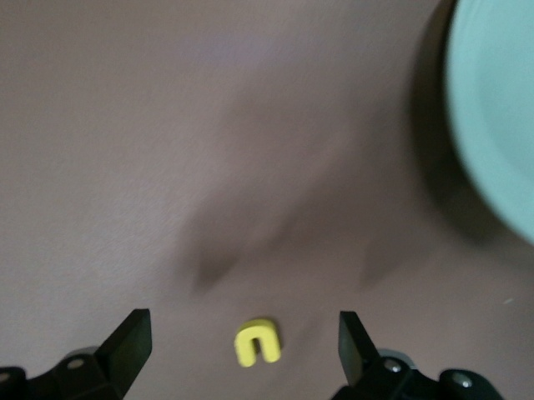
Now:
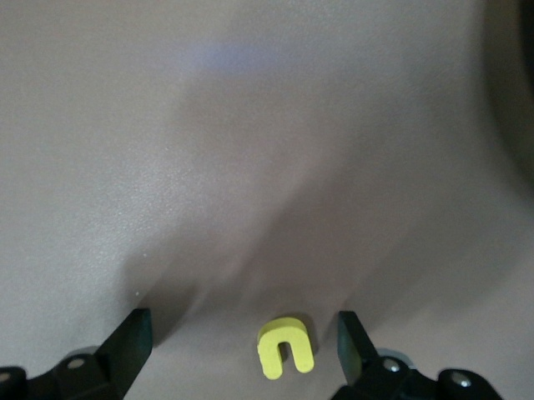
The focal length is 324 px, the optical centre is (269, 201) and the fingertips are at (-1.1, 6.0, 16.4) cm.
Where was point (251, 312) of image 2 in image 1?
[232, 314]
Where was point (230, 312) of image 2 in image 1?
[216, 314]
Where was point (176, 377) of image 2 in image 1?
[171, 364]
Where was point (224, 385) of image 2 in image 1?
[208, 371]
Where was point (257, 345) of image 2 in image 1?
[235, 340]
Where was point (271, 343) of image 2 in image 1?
[246, 338]
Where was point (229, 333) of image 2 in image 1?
[214, 330]
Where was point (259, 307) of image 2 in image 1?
[239, 310]
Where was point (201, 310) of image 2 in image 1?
[192, 312]
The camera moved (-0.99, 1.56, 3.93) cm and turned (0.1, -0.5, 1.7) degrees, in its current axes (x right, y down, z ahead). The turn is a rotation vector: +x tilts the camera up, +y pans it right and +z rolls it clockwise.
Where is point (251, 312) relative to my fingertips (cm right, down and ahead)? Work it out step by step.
Same point in image 1: (232, 314)
Lens distortion: small
Without the rotation = (232, 314) rotated by (-0.1, 0.5, -1.7) degrees = (238, 316)
Shift in x = 238 - 251 = -13 px
Pixels from centre = 238 - 269 = -31 px
Depth = (focal length * move right - pixels from centre * move ahead) / shift = (324 * (-0.99) - (-31) * 3.93) / (-13) = (-320.76 - (-121.83)) / (-13) = -198.93 / (-13) = 15.3 cm
Right of the camera = (x - centre x) * depth / focal length = (251 - 269) * 15.3 / 324 = -0.9 cm
Down from the camera = (y - centre y) * depth / focal length = (312 - 201) * 15.3 / 324 = 5.2 cm
From the fingertips = (right, down, depth) - fingertips = (-0.9, 5.2, 15.3) - (-1.1, 6.0, 16.4) = (0.2, -0.8, -1.1) cm
Would closing now pinch that exact spot? yes
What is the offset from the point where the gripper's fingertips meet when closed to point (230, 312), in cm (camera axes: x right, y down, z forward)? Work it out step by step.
Same point in image 1: (216, 314)
Lens distortion: small
Without the rotation = (216, 314) rotated by (-0.1, 0.5, -1.7) degrees = (222, 316)
Shift in x = 222 - 230 = -8 px, too small to triangulate
Depth ≈ 14.6 cm
Right of the camera = (x - centre x) * depth / focal length = (230 - 269) * 14.6 / 324 = -1.8 cm
Down from the camera = (y - centre y) * depth / focal length = (312 - 201) * 14.6 / 324 = 5.0 cm
From the fingertips = (right, down, depth) - fingertips = (-1.8, 5.0, 14.6) - (-1.1, 6.0, 16.4) = (-0.7, -1.0, -1.8) cm
Would closing now pinch that exact spot? maybe
